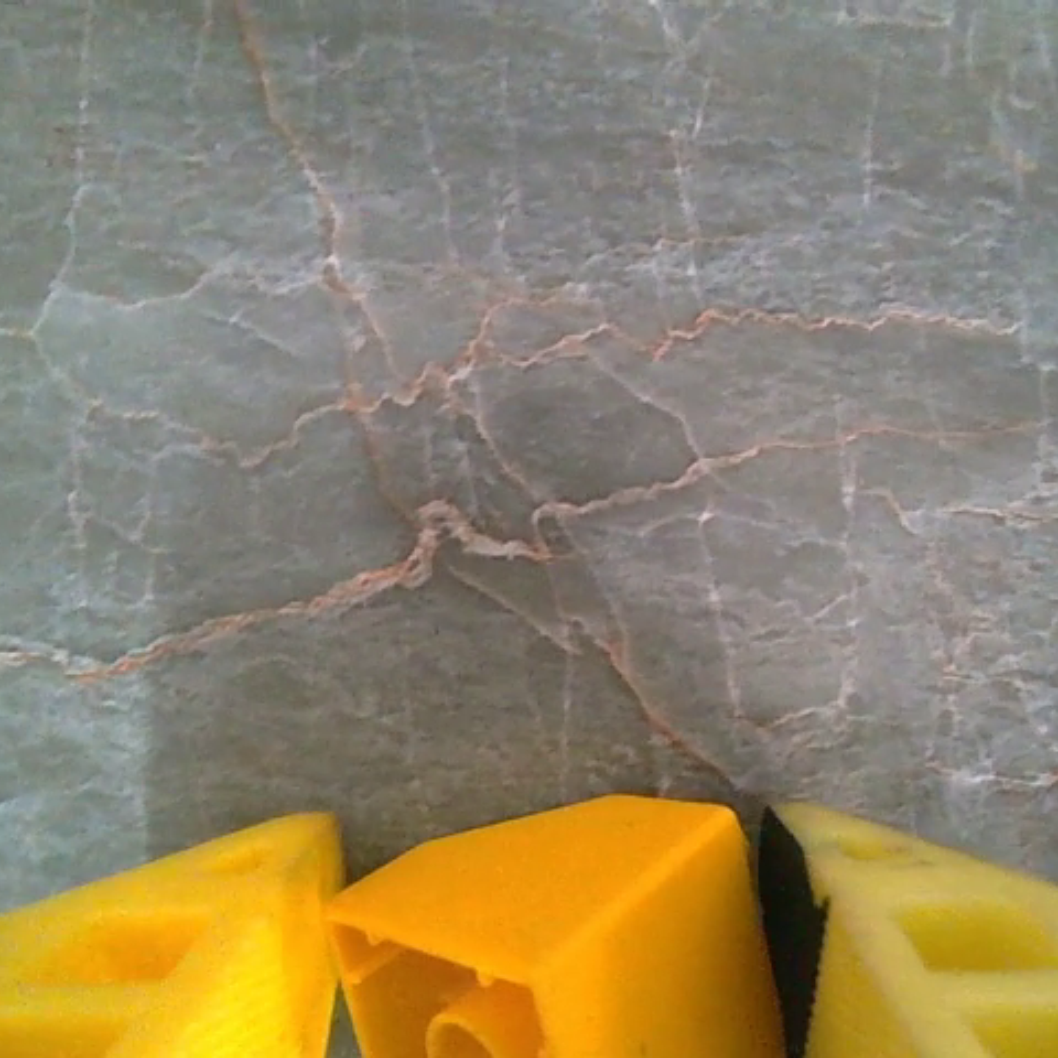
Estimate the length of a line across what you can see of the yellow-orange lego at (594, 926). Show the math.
True size: about 4.1 cm
Edge pixels: (331, 926), (759, 926)
Size in the image = 759 - 331 = 428 px
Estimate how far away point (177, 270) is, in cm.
9.0
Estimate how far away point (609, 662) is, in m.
0.096
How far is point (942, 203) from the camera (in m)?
0.096
